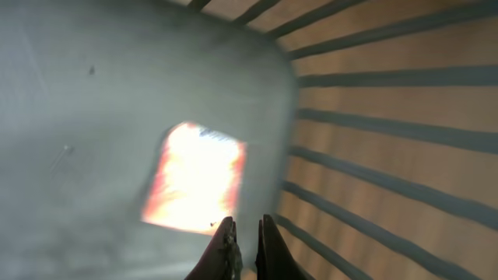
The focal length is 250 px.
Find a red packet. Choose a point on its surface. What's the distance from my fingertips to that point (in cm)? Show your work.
Where the fingertips would meet: at (247, 229), depth ≈ 9.5 cm
Red packet: at (192, 197), depth ≈ 22.7 cm
Ahead = object depth − fingertip depth = 22.7 − 9.5 = 13.2 cm
Right of the fingertips ≈ -5.1 cm
Down from the fingertips ≈ 1.7 cm
Straight-line distance = √(ahead² + right² + down²) = √(13.2² + (-5.1)² + 1.7²) = 14.3 cm
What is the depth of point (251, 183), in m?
0.253
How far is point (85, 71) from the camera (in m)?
0.175
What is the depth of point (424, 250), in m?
0.142
